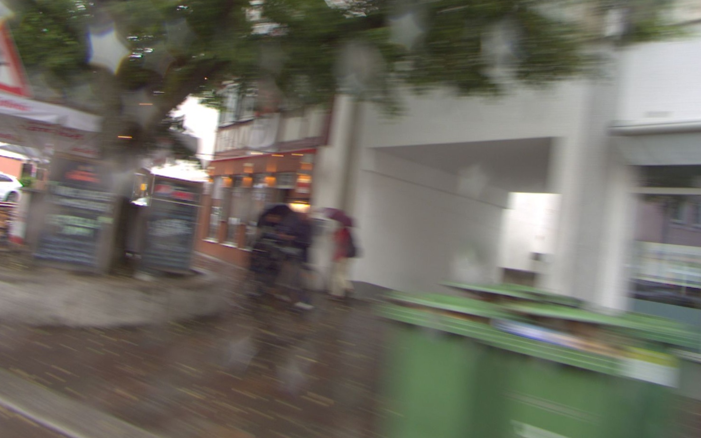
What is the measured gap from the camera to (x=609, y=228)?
6.14 meters

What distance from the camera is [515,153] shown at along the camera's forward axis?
8293mm

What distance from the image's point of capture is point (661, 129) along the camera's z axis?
5.81 metres

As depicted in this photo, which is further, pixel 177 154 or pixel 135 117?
pixel 177 154

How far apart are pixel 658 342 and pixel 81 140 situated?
10703 millimetres

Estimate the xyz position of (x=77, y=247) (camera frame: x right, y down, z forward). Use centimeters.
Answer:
(-312, 32, 533)

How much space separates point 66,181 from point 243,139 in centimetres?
805

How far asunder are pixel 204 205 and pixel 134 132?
1.33 metres

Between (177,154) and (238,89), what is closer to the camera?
(238,89)

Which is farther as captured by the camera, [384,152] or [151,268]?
[384,152]

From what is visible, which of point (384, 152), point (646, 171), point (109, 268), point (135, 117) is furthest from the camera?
point (384, 152)

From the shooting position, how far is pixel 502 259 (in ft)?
47.6

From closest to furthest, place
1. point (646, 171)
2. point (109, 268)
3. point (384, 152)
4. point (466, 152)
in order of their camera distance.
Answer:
point (109, 268) → point (646, 171) → point (466, 152) → point (384, 152)

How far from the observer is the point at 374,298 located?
10.1 metres

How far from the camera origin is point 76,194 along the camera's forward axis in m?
5.44

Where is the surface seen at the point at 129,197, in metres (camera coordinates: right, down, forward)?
(-3.05, -0.29, 6.45)

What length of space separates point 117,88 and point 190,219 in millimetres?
1933

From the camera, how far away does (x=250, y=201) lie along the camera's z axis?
41.2 feet

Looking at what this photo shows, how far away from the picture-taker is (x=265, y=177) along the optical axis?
474 inches

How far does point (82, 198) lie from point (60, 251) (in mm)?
627

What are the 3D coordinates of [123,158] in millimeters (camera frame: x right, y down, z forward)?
(-3075, -783, 6316)

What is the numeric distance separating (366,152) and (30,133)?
6943 mm

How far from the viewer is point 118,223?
6335 millimetres
